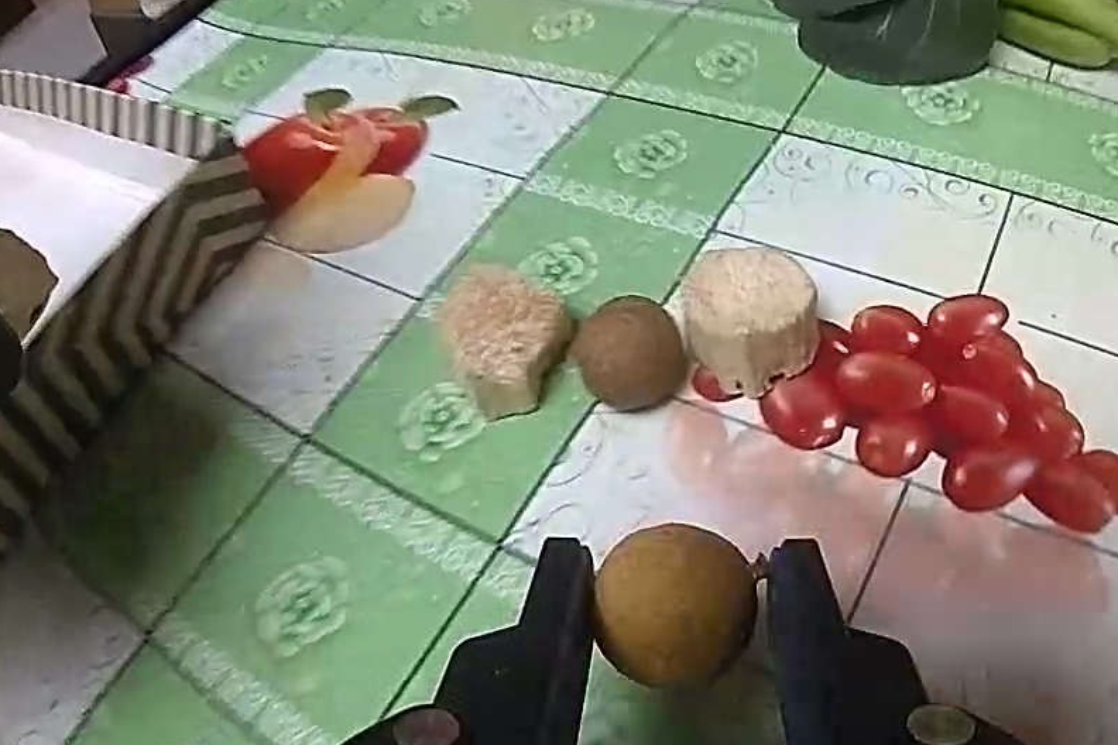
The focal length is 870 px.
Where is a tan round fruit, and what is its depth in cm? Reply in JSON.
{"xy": [678, 603], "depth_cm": 10.8}
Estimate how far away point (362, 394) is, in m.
0.197
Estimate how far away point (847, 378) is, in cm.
18.5
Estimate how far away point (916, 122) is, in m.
0.242
